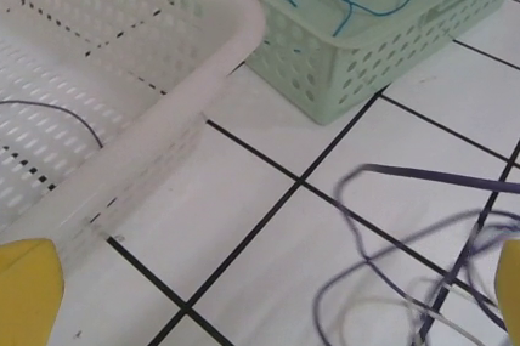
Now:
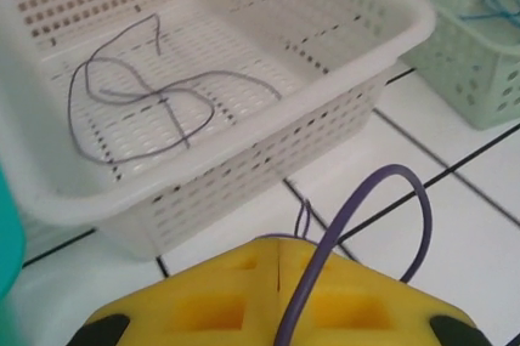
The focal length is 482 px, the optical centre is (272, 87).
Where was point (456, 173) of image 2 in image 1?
[307, 183]
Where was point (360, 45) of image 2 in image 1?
[178, 50]
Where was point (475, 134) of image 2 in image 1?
[319, 130]
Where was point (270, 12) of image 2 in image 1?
[58, 12]
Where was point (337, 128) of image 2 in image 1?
[164, 163]
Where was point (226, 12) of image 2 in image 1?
[0, 14]
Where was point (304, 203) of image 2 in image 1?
[137, 265]
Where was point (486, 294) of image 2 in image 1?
[361, 328]
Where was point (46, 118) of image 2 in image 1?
out of view
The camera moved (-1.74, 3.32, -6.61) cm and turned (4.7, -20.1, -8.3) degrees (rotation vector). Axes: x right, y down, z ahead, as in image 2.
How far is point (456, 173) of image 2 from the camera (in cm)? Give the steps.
Match in image 1: (307, 183)
Lens distortion: small
Corrected for the turn = (307, 183) rotated by (-4.7, 20.1, 8.3) degrees = (472, 253)
Disparity in y = 253 - 173 = 80 px
Pixels from centre = 253 - 87 = 166 px
Depth = (focal length × move down - pixels from centre × move ahead) / disparity = (482 × 3.32 - 166 × (-6.61)) / 80 = (1600.24 - (-1097.26)) / 80 = 2697.5 / 80 = 33.7 cm
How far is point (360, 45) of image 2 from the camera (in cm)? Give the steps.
Match in image 1: (178, 50)
Lens distortion: small
Corrected for the turn = (178, 50) rotated by (-4.7, 20.1, 8.3) degrees = (352, 89)
Disparity in y = 89 - 45 = 44 px
Pixels from centre = 89 - 87 = 2 px
Depth = (focal length × move down - pixels from centre × move ahead) / disparity = (482 × 3.32 - 2 × (-6.61)) / 44 = (1600.24 - (-13.22)) / 44 = 1613.46 / 44 = 36.7 cm
